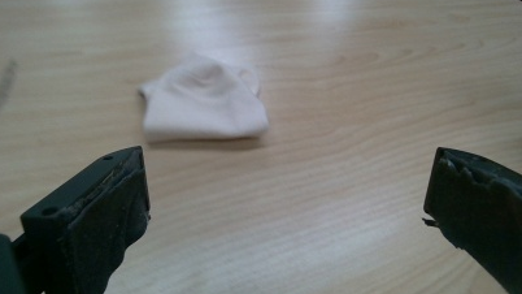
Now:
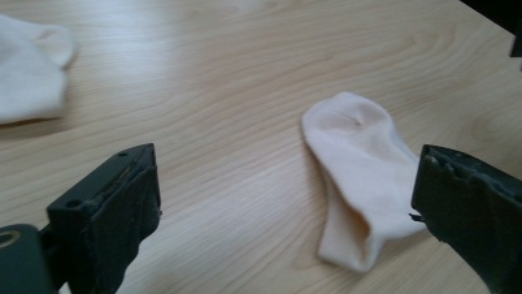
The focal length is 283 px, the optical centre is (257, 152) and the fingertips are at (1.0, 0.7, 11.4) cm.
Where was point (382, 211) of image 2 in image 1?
out of view
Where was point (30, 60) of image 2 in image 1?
[243, 92]
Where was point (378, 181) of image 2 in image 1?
out of view
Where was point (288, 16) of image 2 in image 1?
[425, 62]
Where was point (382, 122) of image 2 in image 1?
out of view
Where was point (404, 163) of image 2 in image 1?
out of view
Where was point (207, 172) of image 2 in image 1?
[376, 196]
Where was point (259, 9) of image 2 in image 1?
[397, 56]
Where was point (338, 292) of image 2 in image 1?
out of view
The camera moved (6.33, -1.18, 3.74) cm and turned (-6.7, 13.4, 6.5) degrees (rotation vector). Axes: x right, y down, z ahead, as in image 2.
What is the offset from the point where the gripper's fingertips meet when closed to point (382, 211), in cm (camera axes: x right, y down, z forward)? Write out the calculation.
Match in image 1: out of view, so can't triangulate
Estimated depth: about 15.8 cm
Right of the camera = (x - centre x) * depth / focal length = (382 - 257) * 15.8 / 283 = 7.0 cm
Down from the camera = (y - centre y) * depth / focal length = (211 - 152) * 15.8 / 283 = 3.3 cm
From the fingertips = (right, down, depth) - fingertips = (7.0, 3.3, 15.8) - (1.0, 0.7, 11.4) = (6.0, 2.6, 4.4) cm
If I closed now, would that point be between the fingertips? no
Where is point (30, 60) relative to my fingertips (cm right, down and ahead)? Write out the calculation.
Match in image 1: (243, 92)
Lens distortion: small
With the camera's turn undone = (243, 92) rotated by (6.7, -13.4, -6.5) degrees = (164, 59)
Parallax in x = 164 - 30 = 134 px
Pixels from centre = 164 - 257 = -93 px
Depth = (focal length * move right - pixels from centre * move ahead) / parallax = (283 * 6.33 - (-93) * 3.74) / 134 = (1791.39 - (-347.82)) / 134 = 2139.21 / 134 = 16.0 cm
Right of the camera: about -13.0 cm
Down from the camera: about -5.3 cm
From the fingertips = (right, down, depth) - fingertips = (-13.0, -5.3, 16.0) - (1.0, 0.7, 11.4) = (-14.0, -6.0, 4.6) cm
If I closed now, would that point be between the fingertips? no
